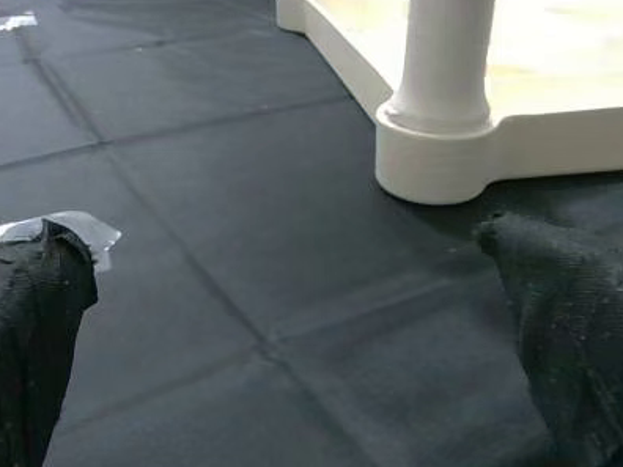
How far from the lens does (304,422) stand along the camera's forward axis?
194 millimetres

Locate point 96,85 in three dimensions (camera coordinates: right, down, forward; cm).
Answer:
(-15.8, -10.8, 44.2)

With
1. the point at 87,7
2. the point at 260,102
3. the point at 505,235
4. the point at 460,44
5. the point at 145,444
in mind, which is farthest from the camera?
the point at 87,7

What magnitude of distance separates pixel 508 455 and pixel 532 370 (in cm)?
10.6

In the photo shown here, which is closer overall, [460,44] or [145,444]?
[145,444]

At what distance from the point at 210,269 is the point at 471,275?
10.3 centimetres

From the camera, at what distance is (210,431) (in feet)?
0.618

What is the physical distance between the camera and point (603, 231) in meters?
0.288

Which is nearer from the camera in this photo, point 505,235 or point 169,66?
point 505,235

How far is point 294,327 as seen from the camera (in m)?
0.229

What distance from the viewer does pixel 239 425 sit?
0.191 metres

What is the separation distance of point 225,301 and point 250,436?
6.4 centimetres

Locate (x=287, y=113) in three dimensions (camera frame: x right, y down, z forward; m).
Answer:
(-0.017, -0.077, 0.402)

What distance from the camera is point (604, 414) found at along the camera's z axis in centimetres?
7.7

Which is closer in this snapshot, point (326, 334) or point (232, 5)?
point (326, 334)

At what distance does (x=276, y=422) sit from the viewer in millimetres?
193

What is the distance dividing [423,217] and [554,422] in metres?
0.210

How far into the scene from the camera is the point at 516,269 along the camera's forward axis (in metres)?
0.097

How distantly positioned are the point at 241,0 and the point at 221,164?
0.412m

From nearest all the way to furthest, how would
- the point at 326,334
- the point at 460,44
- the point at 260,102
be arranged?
1. the point at 326,334
2. the point at 460,44
3. the point at 260,102

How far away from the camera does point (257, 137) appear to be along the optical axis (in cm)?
36.9

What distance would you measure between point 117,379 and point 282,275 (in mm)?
78

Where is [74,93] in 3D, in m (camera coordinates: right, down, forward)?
(-0.168, -0.099, 0.425)
